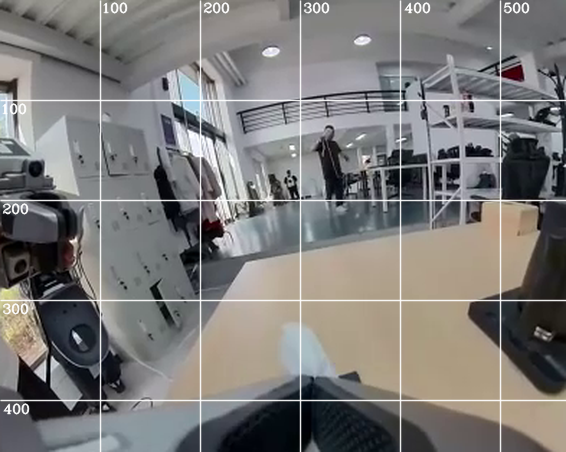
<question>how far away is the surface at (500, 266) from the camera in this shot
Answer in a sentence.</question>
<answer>The range from the camera to the surface at (500, 266) is 32cm.</answer>
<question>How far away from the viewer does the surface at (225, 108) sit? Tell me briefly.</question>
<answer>The depth of the surface at (225, 108) is 651cm.</answer>
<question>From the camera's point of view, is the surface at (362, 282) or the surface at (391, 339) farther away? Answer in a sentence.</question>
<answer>Of the pair the surface at (391, 339) and the surface at (362, 282), the one farther out is the surface at (362, 282).</answer>
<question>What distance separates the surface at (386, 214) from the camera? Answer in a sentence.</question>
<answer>From where the picture was taken, the surface at (386, 214) is about 319cm away.</answer>
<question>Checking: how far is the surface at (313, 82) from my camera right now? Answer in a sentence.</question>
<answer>In camera coordinates, the surface at (313, 82) has a depth of 644cm.</answer>
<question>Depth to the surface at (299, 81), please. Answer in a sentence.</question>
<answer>The z-distance from the camera to the surface at (299, 81) is 647cm.</answer>
